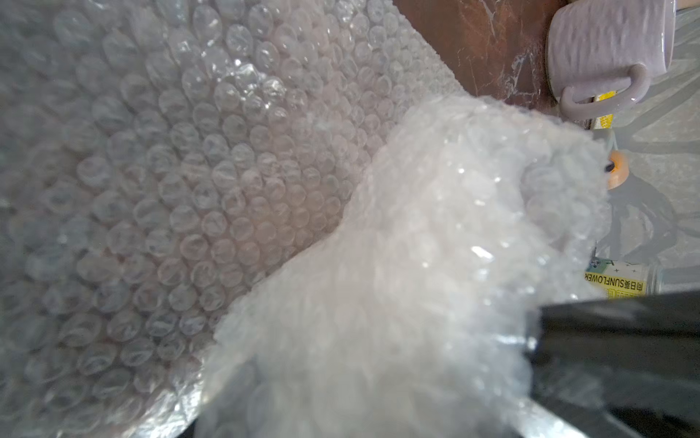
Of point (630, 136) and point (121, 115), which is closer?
point (121, 115)

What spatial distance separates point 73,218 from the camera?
7.7cm

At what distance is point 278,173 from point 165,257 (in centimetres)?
5.3

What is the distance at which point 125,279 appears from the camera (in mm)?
85

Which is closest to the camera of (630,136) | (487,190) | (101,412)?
(487,190)

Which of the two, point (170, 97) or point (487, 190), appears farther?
point (170, 97)

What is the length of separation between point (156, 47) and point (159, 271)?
2.93 inches

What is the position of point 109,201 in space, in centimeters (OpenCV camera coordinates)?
(-8.0, -0.5, 8.2)

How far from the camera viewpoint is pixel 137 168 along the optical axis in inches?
3.34

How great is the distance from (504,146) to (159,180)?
11.4 centimetres

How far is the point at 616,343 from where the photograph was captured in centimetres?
5.3

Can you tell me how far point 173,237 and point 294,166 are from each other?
0.055 m

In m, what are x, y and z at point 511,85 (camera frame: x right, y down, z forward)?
(0.161, -0.121, 0.241)

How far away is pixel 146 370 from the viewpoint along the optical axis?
0.090m

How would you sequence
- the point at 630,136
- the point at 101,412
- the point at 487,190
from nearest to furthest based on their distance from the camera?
the point at 487,190
the point at 101,412
the point at 630,136

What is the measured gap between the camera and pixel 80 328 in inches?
3.14

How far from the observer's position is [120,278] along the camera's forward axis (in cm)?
8.4

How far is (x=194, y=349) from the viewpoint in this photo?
98 mm

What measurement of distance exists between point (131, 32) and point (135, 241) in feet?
0.216

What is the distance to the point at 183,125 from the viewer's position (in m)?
0.091

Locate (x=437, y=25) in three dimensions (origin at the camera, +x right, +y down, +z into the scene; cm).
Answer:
(6.3, -12.6, 17.2)

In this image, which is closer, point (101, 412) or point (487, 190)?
point (487, 190)

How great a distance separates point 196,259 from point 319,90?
9.0 centimetres
